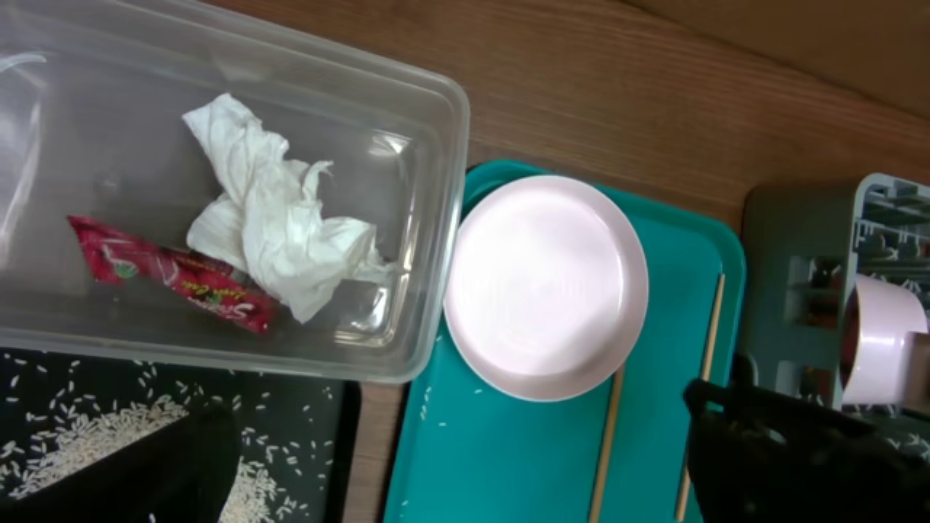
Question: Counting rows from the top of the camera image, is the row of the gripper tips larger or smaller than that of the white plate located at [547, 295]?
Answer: larger

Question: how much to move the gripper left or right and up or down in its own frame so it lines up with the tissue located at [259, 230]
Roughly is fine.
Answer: left 13 centimeters; down 4 centimeters

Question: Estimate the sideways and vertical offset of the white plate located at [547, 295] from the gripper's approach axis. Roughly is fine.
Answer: right 7 centimeters; down 13 centimeters

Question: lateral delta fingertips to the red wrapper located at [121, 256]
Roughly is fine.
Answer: left 22 centimeters

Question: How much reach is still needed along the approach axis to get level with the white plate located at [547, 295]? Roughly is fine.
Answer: ~28 centimeters

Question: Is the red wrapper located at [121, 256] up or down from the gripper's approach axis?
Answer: down

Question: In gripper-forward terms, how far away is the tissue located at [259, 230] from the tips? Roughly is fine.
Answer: ~21 centimeters

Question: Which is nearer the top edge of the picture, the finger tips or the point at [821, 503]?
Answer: the finger tips

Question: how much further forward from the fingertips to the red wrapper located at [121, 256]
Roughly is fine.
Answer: ~20 centimeters

